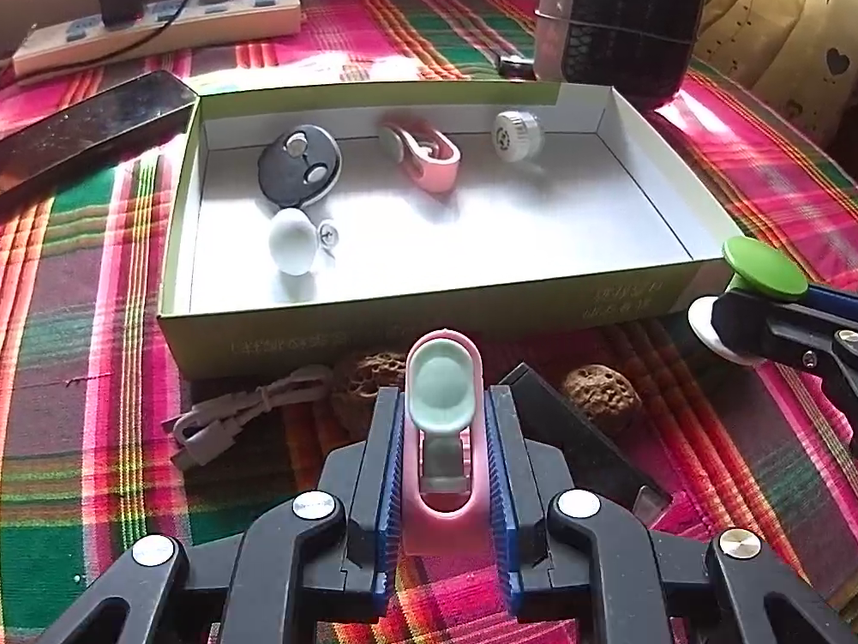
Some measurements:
How wide must the gripper open to fit around the pink clip at [443, 519]? In centimetres, please. Digits only.
1.6
Give me the depth of the black phone at [134, 117]. In centimetres, please. Digits only.
26.6
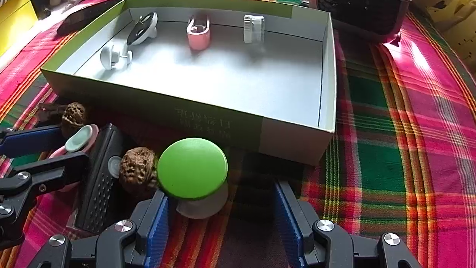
How wide must the gripper open to fit around the green knob at [192, 167]? In centimetres, please. Digits only.
3.2
Give me the depth of the woven pink-and-green plaid cloth at [417, 162]. In centimetres, please. Digits only.
12.6
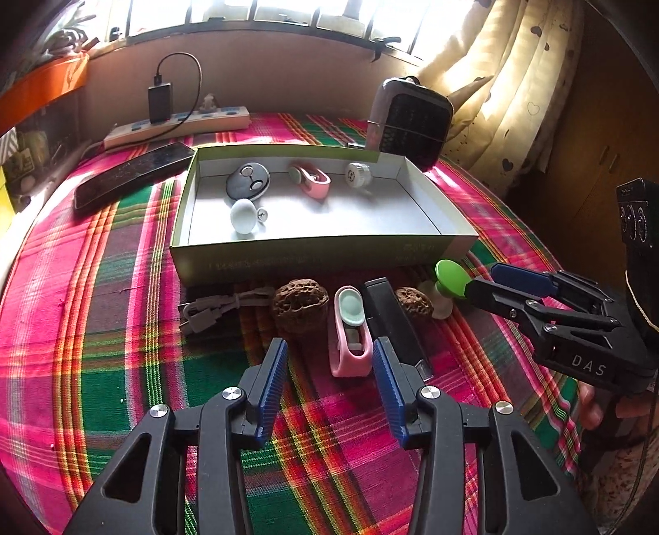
How wide must the gripper open to fit around the wrinkled brown walnut at [300, 301]? In centimetres, please. Digits only.
3.0
Give me the depth of the wrinkled brown walnut at [300, 301]. In centimetres, please. Digits only.
13.2
